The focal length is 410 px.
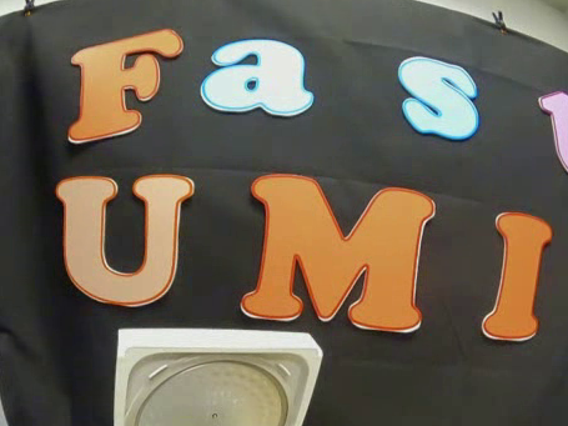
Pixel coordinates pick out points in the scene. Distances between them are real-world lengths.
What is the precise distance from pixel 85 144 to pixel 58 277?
1.165 ft

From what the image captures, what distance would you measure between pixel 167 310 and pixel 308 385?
0.427 metres

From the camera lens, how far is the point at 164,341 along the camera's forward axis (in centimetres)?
35.9

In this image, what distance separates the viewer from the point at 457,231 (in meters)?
0.776

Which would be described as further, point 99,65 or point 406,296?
point 99,65

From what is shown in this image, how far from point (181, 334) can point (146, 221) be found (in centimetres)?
43.4

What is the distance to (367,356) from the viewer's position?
0.730 meters

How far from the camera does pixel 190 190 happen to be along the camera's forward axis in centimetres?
76.5

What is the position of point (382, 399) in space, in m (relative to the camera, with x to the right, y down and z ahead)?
(0.220, 0.408, 0.717)

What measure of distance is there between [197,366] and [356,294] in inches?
17.32

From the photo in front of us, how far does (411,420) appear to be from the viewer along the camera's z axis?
0.710 meters

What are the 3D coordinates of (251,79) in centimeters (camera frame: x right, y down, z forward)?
(-5.3, -32.8, 81.6)

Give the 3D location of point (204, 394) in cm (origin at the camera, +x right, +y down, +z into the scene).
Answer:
(-8.1, 21.7, 37.7)

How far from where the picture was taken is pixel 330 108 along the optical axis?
2.662 ft

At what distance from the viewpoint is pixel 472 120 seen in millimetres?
819

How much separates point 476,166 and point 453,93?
7.76 inches

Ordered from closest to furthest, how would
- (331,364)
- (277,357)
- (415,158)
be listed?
(277,357) → (331,364) → (415,158)

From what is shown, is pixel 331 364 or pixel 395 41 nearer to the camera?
pixel 331 364

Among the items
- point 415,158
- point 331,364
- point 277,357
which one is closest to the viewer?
point 277,357

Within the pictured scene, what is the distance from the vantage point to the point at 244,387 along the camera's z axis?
0.395m

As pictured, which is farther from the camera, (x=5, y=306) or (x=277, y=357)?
(x=5, y=306)

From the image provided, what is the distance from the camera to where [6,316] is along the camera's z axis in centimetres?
75.6

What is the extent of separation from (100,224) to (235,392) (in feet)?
1.791
